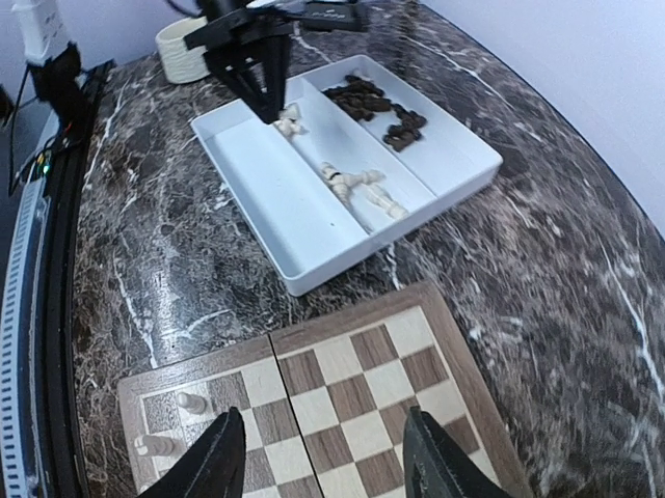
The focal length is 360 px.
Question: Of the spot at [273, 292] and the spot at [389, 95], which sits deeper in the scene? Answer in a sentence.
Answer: The spot at [389, 95] lies farther out.

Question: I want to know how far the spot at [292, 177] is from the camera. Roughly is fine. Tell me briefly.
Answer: Maybe 387 millimetres.

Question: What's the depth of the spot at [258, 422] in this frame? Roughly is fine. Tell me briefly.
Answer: Somewhere near 238 millimetres.

